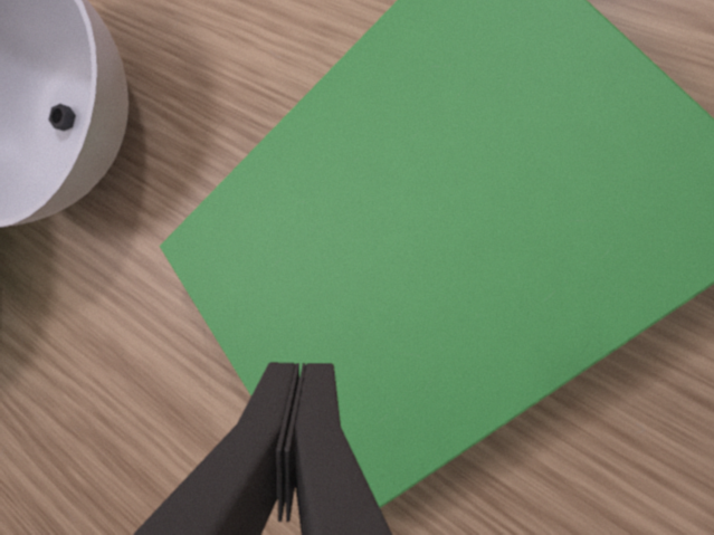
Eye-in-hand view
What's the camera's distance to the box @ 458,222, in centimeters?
18.8 centimeters.

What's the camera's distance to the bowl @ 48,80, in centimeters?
30.7 centimeters.

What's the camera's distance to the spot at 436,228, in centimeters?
19.1 centimeters.

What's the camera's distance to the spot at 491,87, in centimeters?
18.5 centimeters.

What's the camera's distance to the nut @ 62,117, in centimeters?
29.4 centimeters.

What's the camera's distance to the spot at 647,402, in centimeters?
18.7 centimeters.

